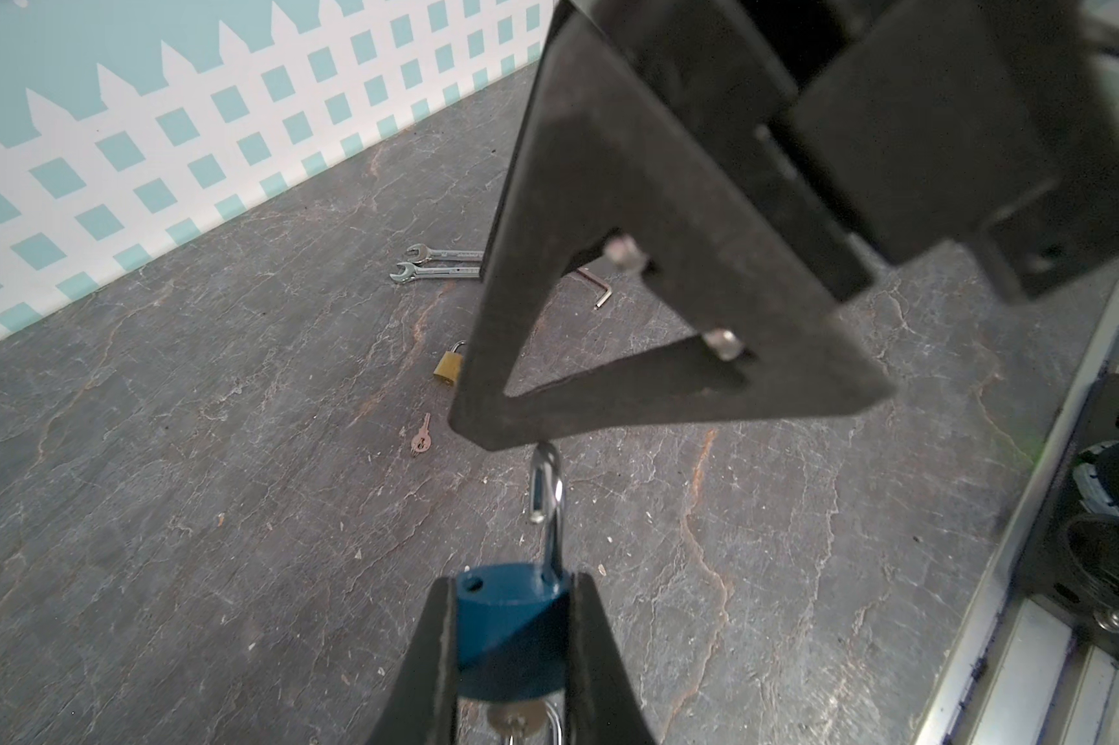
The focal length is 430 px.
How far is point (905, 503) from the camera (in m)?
0.289
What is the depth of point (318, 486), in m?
0.328
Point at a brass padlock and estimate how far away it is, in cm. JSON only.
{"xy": [443, 372], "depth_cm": 36.5}
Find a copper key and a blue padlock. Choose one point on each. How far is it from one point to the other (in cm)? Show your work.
Copper key: at (422, 442), depth: about 34.2 cm
Blue padlock: at (512, 599), depth: about 8.7 cm
Offset across the image: about 6.9 cm
Depth offset = 34.2 - 8.7 = 25.5 cm
Total distance = sqrt(offset across the image^2 + depth offset^2) = sqrt(6.9^2 + 25.5^2) = 26.4 cm
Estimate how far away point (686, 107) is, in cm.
4.5
